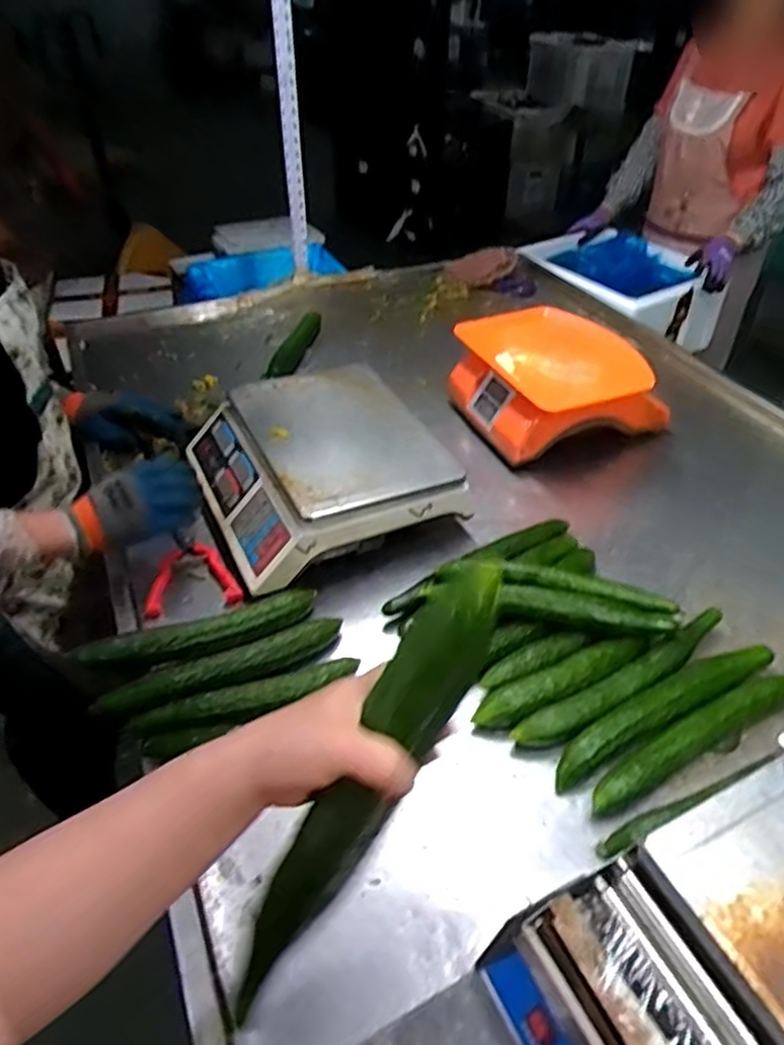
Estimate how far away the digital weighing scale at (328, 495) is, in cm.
98.2
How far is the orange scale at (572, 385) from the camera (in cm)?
116.7
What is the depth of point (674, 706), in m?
0.713
